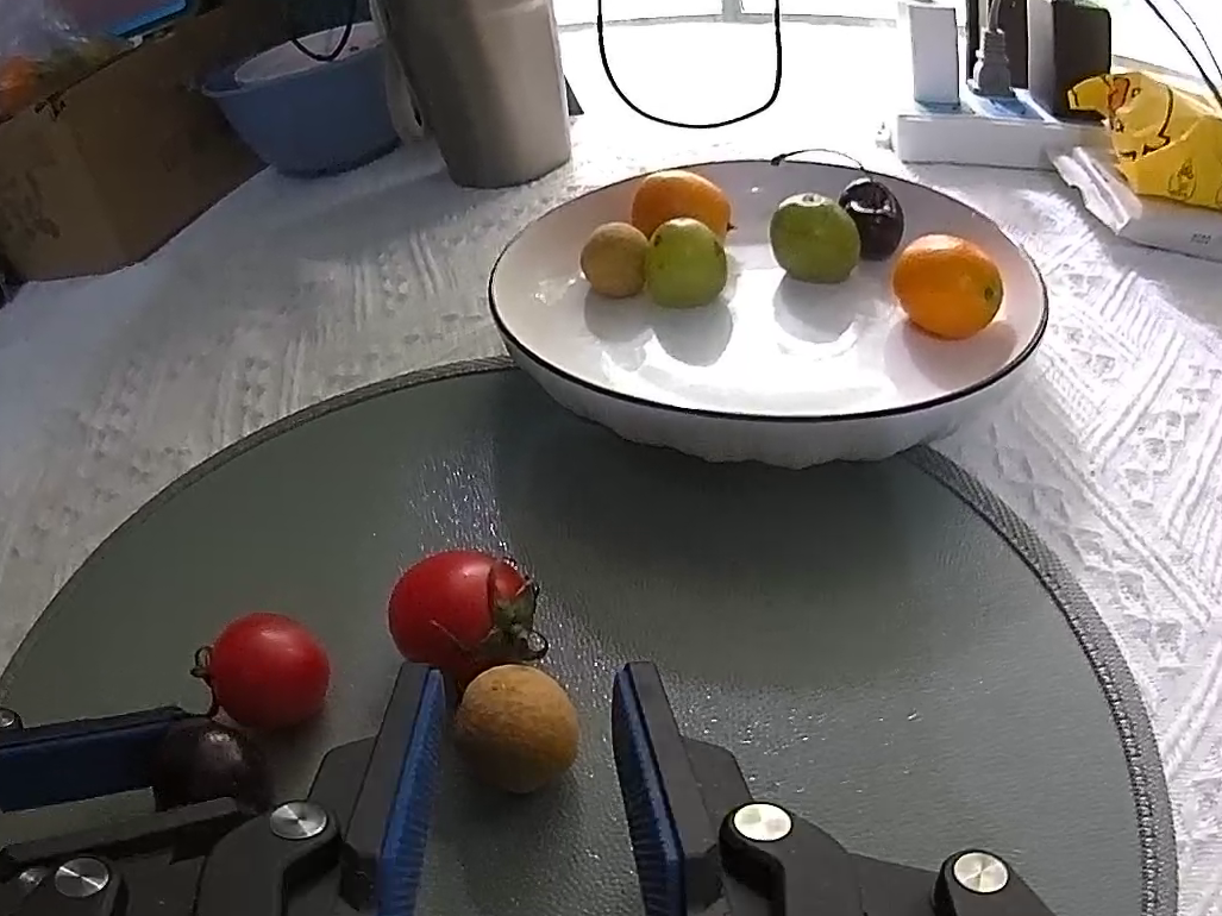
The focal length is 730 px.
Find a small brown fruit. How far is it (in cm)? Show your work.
Position in the image: (515, 728)
Edge pixels: (470, 758), (567, 694)
Apparent span = sqrt((567 - 470)^2 + (758 - 694)^2) = 116 px
Real span ≈ 2.2 cm
Distance = focal length * real span / apparent span = 730 * 2.2 / 116 = 13.8 cm
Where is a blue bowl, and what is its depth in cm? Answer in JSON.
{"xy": [311, 107], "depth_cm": 39.2}
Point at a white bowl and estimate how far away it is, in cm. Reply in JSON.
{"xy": [775, 416], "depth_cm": 15.1}
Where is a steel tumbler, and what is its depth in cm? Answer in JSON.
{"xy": [477, 48], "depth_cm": 31.5}
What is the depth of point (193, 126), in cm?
42.9
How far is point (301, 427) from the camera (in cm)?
24.8
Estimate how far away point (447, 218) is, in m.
0.35
